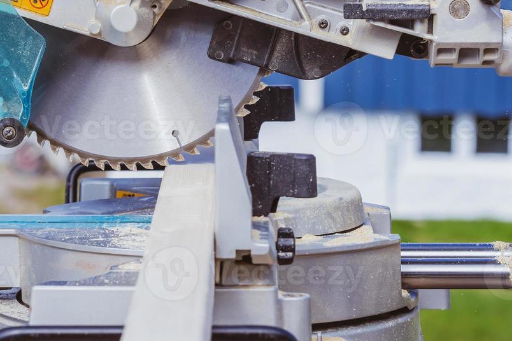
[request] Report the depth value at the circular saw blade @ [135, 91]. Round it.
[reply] 137 centimetres
